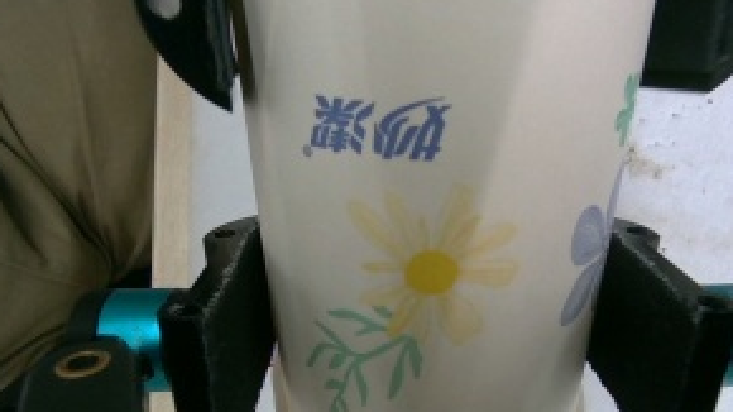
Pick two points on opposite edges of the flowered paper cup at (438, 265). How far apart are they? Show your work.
Actual size ≈ 5.3 cm
Edges: (269, 265), (600, 265)
Apparent size = 600 − 269 = 331 px
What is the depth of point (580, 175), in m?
0.07
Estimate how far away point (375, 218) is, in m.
0.07
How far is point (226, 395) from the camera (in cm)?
8.2
